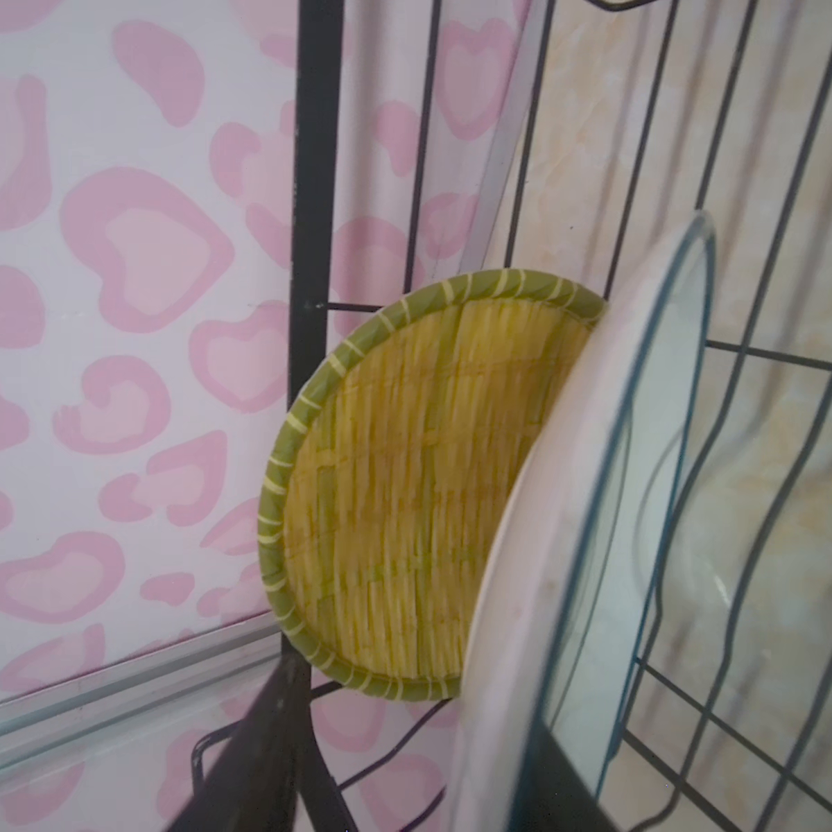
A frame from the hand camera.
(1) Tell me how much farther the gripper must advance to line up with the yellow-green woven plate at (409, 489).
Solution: Something like 8.9 centimetres.
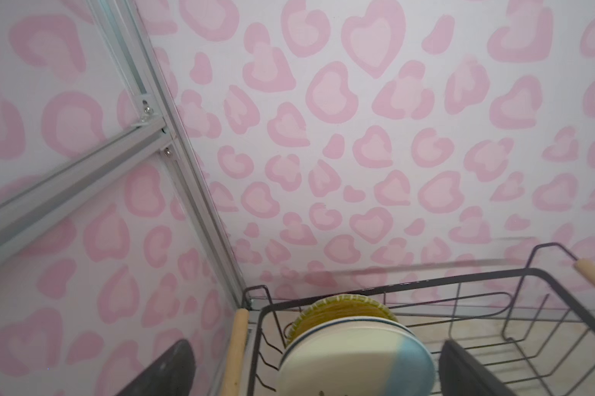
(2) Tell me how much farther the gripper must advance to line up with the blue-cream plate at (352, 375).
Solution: Something like 14.1 centimetres.
